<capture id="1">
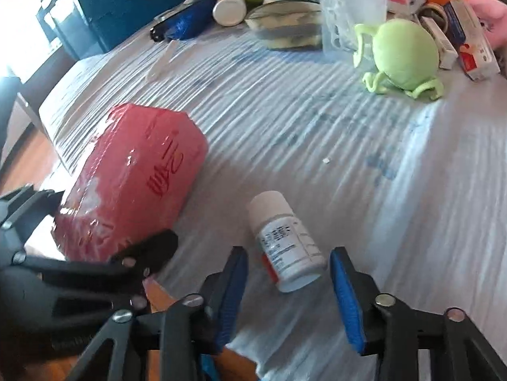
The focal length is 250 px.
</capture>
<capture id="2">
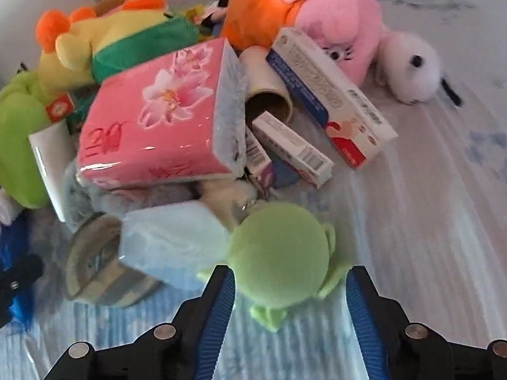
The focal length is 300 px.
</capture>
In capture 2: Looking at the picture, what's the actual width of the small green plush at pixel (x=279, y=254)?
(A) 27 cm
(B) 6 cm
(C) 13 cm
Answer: (B)
